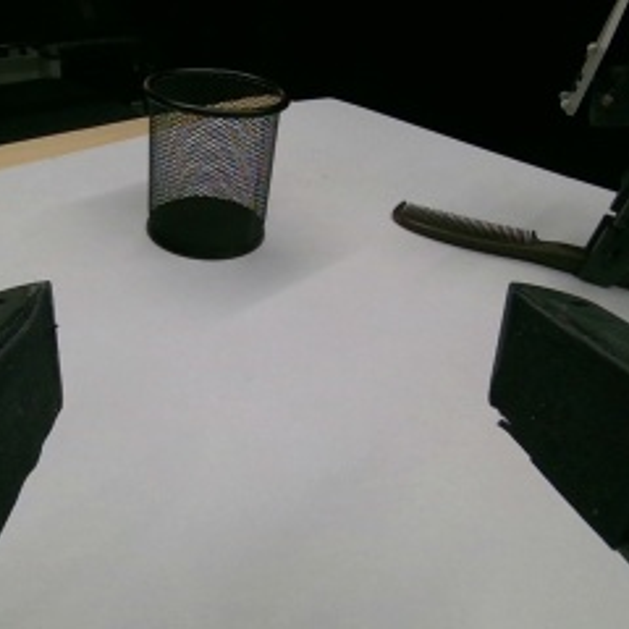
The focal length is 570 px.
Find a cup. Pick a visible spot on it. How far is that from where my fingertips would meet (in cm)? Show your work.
Where the fingertips would meet: at (291, 324), depth ~ 11.2 cm
Cup: at (192, 145), depth ~ 33.1 cm
Forward = object depth - fingertip depth = 33.1 - 11.2 = 21.9 cm
Right of the fingertips ~ -3.8 cm
Down from the fingertips ~ -10.0 cm
Total distance = sqrt(forward**2 + right**2 + down**2) = sqrt(21.9**2 + (-3.8)**2 + (-10.0)**2) = 24.4 cm
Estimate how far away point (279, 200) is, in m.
0.462
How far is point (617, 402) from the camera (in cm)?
7.6
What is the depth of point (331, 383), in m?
0.290
